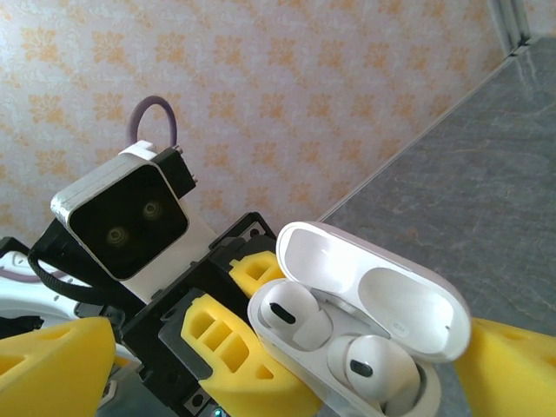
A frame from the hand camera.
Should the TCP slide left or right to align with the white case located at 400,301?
right
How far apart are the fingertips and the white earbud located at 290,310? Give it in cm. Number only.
0.6
